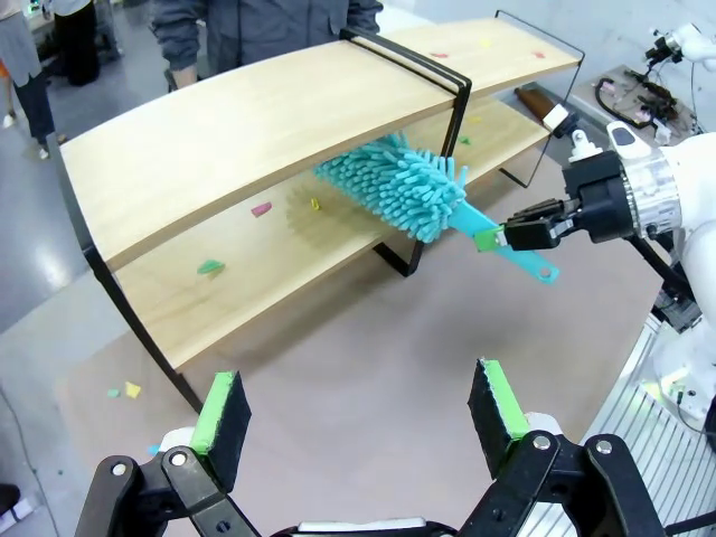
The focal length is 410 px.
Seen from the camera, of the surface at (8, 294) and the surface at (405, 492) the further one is the surface at (8, 294).
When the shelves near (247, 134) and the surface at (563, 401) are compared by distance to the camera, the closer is the shelves near (247, 134).
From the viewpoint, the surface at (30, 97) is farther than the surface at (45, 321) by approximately 219 mm.
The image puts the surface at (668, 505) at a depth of 568 mm.
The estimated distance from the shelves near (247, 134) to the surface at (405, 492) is 465 mm.
